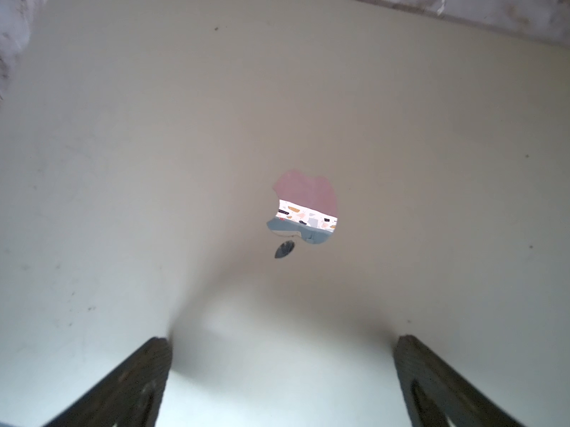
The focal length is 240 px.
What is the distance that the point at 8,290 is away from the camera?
10.0cm

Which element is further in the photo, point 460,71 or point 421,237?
point 460,71

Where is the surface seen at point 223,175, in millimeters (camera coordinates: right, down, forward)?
(-26, -15, 103)

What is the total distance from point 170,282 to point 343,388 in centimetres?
8.3

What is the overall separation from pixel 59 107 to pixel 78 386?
114 mm

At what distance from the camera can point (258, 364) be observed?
0.358 feet

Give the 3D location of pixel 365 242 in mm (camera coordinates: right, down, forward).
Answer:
(33, 11, 100)

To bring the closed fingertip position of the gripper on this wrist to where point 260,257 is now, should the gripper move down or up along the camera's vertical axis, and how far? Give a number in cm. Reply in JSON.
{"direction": "up", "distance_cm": 3.2}

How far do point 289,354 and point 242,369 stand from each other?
0.072 feet

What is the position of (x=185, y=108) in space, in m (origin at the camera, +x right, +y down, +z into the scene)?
(-0.044, -0.044, 0.106)

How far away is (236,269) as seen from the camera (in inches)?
4.19

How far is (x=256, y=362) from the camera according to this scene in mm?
109

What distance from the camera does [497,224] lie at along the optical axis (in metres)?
0.102

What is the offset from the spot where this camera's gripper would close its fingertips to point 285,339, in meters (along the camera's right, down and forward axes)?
(0.000, 0.003, 0.013)

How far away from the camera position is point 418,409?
0.084 metres

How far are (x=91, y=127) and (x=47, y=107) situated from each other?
0.025 m

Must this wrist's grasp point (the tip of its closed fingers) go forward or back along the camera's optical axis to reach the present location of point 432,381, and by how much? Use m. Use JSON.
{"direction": "back", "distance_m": 0.021}

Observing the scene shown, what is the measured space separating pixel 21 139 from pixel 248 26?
113 mm

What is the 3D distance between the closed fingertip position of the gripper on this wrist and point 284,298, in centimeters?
1.9

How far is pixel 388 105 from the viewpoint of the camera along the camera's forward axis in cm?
11.0

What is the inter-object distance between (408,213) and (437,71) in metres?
0.071

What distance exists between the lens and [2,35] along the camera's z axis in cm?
14.6

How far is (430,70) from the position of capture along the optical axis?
0.385 ft
